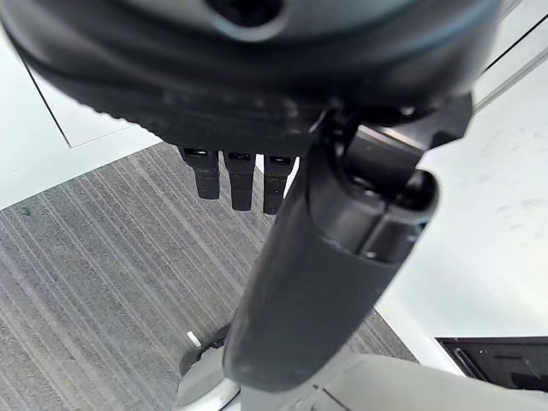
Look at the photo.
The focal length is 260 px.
How much distance separates the camera from the spot at (x=52, y=261)? Answer: 54.9 centimeters
In this image, is the spot at (x=76, y=240) over 34 centimeters away from the camera? Answer: Yes
Can you see whether the spot at (x=206, y=230) or the spot at (x=110, y=380) is farther from the camera? Answer: The spot at (x=206, y=230)
